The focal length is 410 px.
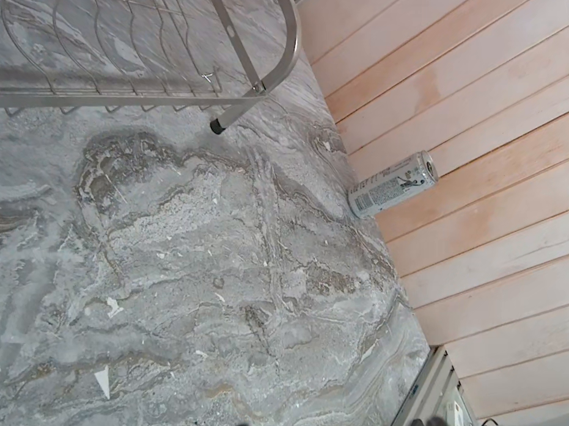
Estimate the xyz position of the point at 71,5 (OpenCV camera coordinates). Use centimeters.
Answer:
(-19.2, -17.9, 40.8)

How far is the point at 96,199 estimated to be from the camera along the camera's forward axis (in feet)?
1.152

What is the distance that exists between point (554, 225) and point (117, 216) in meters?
0.669

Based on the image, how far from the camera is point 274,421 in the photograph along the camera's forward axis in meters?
0.398

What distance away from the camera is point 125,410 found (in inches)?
12.06

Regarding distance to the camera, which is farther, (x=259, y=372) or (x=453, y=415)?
(x=453, y=415)

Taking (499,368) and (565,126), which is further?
(499,368)

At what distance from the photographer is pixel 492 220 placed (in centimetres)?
70.5

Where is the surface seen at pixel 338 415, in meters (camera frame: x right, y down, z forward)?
(0.065, 0.218, 0.469)

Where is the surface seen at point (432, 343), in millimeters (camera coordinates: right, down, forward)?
(299, 244, 790)

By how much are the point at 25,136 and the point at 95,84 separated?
82mm

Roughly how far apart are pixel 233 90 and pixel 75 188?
10.58 inches

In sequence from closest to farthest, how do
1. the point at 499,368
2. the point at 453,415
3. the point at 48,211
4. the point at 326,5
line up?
the point at 48,211
the point at 453,415
the point at 499,368
the point at 326,5

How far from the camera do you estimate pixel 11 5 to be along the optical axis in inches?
14.30

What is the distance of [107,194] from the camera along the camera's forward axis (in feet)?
1.185

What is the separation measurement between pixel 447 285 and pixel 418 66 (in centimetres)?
39.5

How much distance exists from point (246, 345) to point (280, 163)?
25.0 centimetres

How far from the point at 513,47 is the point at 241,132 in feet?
1.601

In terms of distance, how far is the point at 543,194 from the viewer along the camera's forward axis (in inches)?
25.80

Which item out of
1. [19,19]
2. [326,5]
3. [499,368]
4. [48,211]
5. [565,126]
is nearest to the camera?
[48,211]

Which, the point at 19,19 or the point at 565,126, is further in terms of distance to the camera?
the point at 565,126

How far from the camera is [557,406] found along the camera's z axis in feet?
2.252

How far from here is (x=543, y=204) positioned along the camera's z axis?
2.156 ft
